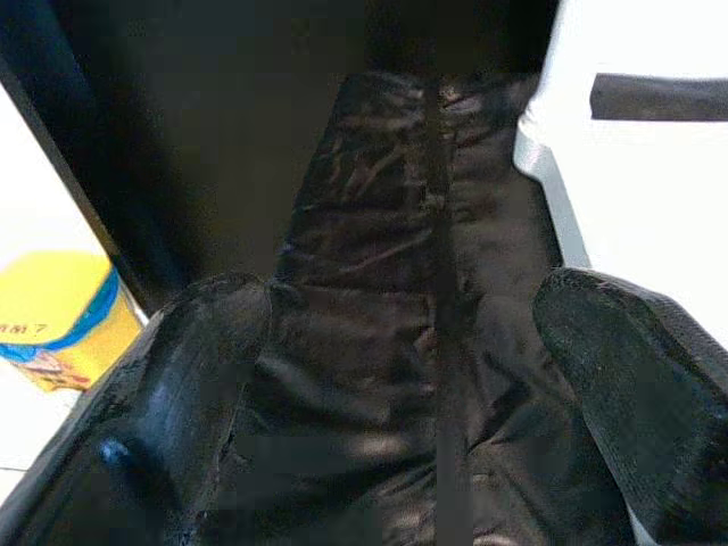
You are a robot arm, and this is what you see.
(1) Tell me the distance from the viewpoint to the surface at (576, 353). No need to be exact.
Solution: 0.09 m
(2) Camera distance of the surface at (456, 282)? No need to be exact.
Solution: 0.28 m
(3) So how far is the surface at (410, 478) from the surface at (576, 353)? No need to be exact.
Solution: 0.13 m
